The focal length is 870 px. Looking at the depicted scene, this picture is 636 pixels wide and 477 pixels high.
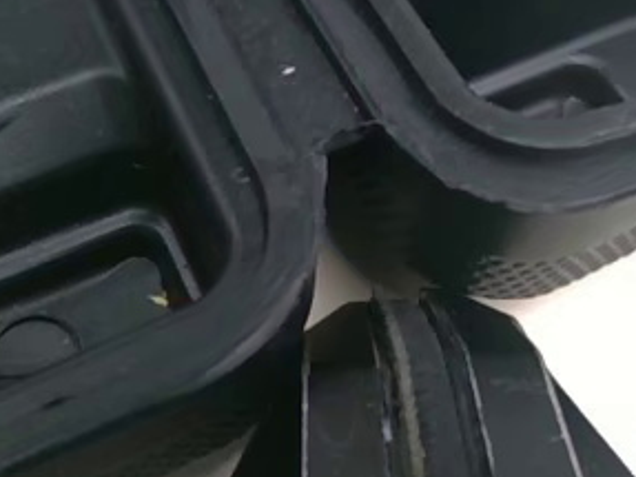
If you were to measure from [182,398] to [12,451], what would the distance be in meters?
0.012

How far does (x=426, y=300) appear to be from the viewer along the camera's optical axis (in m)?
0.082

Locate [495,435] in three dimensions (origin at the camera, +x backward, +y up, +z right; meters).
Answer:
(-0.064, -0.015, 0.013)

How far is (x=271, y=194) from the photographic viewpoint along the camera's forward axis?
0.239 ft

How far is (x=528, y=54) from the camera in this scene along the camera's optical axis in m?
0.104

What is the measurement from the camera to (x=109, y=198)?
0.307 feet

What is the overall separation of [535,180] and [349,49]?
0.021 m

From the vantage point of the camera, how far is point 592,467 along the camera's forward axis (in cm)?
6.4

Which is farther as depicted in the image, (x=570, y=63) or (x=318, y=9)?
(x=570, y=63)

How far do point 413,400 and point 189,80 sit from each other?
0.121 feet

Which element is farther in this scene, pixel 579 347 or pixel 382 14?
pixel 579 347

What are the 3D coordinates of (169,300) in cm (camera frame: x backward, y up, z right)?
(-9.3, -0.7, -1.6)

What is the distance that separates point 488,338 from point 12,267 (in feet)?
0.166

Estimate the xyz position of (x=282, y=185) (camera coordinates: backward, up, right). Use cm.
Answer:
(-7.3, 0.4, -0.3)

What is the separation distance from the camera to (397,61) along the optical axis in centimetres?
8.0

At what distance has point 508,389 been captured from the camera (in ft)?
0.226

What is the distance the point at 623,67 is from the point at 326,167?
45mm

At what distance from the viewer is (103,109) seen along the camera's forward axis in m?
0.091

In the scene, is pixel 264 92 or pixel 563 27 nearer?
pixel 264 92

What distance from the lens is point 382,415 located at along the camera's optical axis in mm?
67
